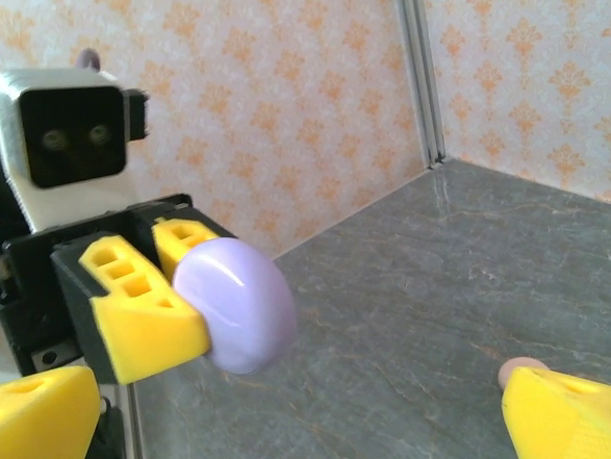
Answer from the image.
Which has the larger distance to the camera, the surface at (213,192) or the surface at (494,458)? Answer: surface at (213,192)
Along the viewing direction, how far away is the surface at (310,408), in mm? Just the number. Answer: 459
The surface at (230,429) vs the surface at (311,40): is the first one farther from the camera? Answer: no
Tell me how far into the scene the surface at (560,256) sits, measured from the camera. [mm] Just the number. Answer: 530
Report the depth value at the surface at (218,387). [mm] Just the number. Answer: 529
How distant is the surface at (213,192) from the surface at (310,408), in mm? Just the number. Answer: 420
